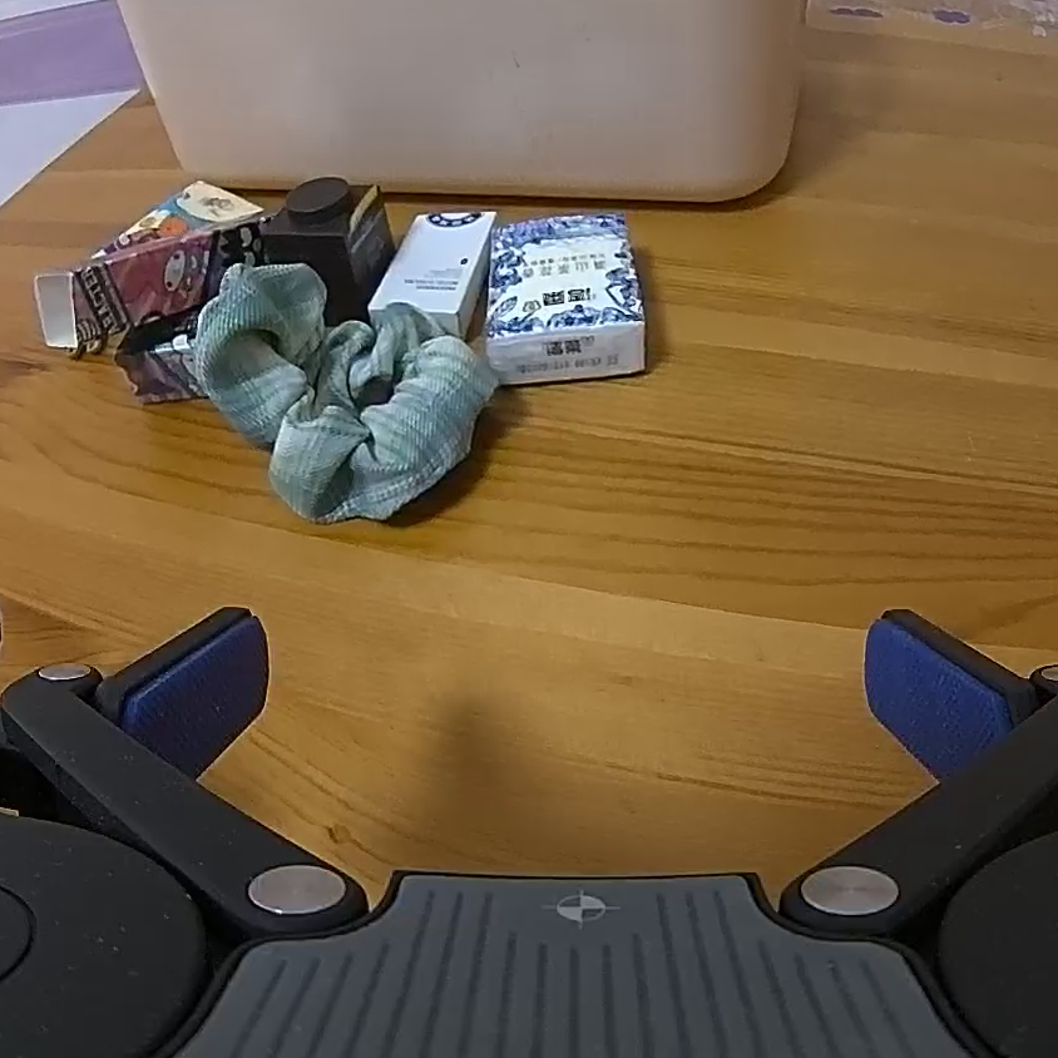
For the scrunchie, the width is 8.1 centimeters.
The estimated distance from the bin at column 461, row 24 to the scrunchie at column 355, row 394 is 13.8 centimeters.
